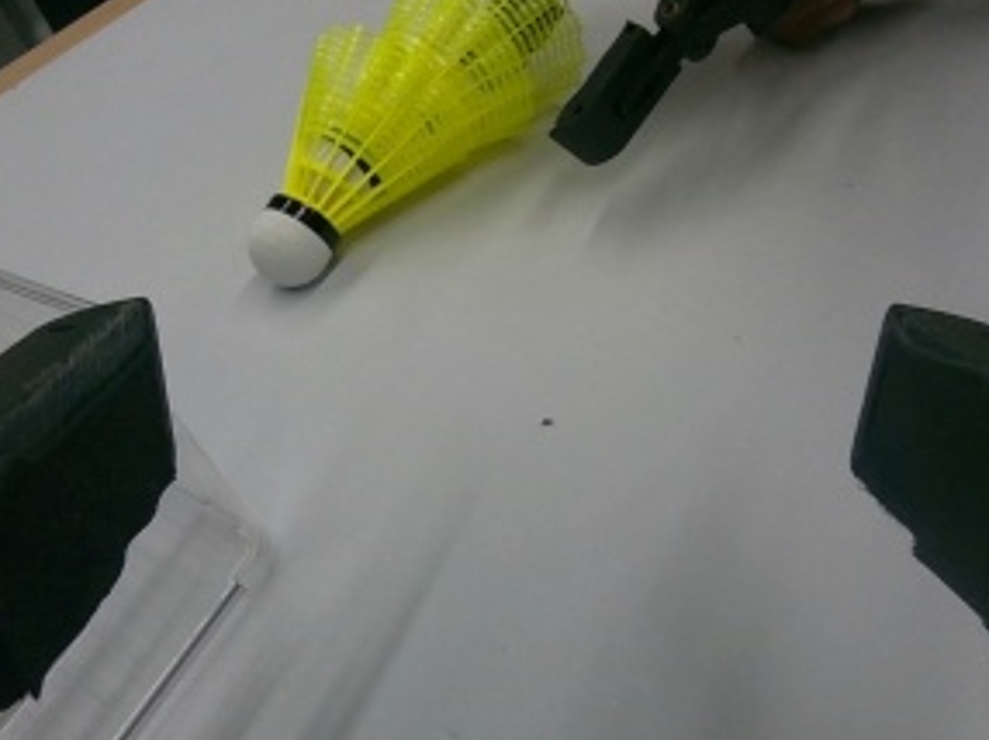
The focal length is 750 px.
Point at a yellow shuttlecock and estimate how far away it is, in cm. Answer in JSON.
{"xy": [427, 91], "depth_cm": 24.7}
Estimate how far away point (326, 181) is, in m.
0.242
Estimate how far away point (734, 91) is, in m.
0.284
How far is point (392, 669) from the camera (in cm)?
15.8
